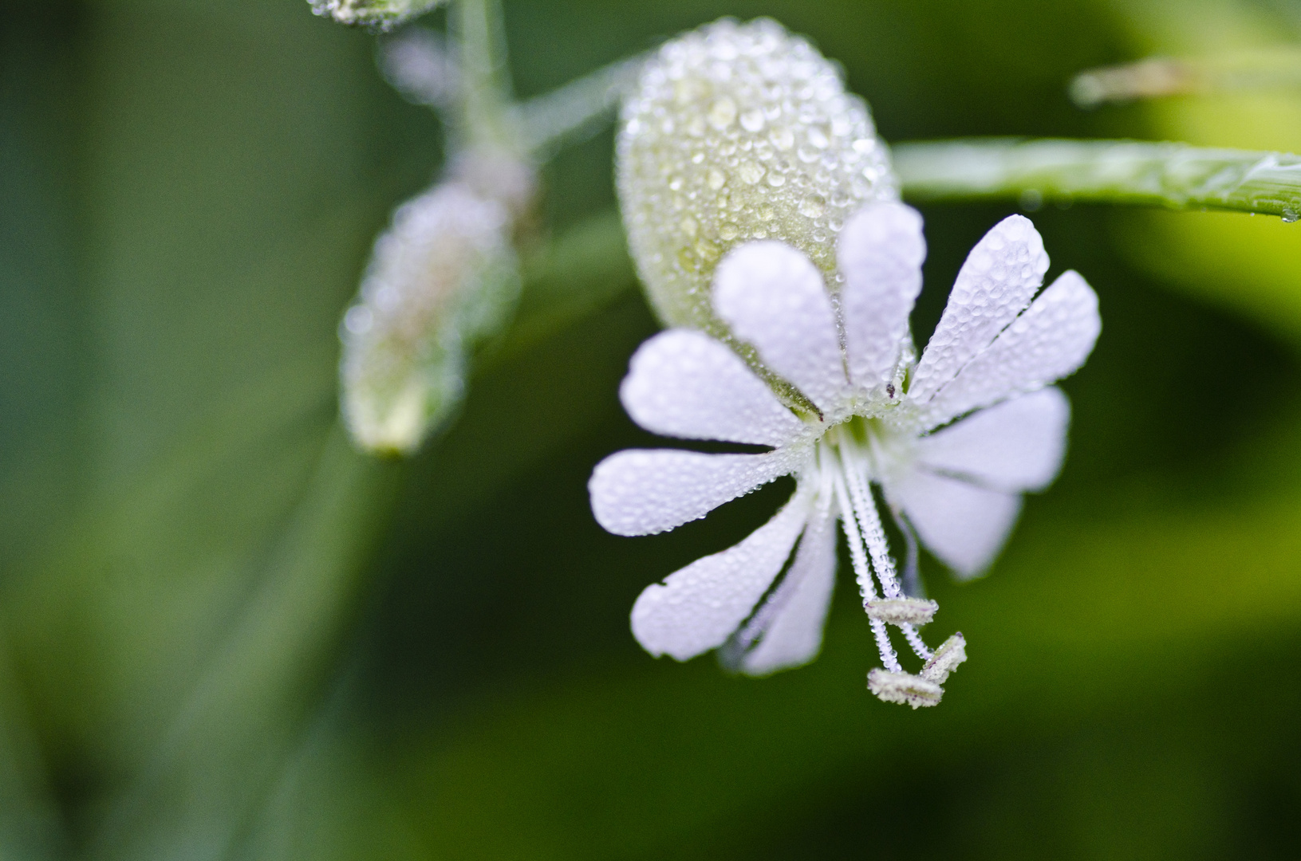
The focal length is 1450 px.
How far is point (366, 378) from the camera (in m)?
0.055
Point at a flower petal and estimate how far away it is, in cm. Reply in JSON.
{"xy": [673, 485], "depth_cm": 4.7}
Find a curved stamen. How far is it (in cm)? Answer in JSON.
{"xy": [864, 575], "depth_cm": 5.0}
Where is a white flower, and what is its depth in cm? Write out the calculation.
Pixel: (845, 436)
Endpoints: (635, 623), (1045, 264)
Size in the image = √((1045 - 635)² + (623 - 264)²) = 545 px
Physical size ≈ 1.8 cm
Distance = focal length · physical size / size in the image = 1450 · 1.8 / 545 = 4.8 cm
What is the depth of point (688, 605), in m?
0.049
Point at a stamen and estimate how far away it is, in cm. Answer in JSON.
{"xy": [876, 539], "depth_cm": 5.0}
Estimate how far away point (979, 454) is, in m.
0.055
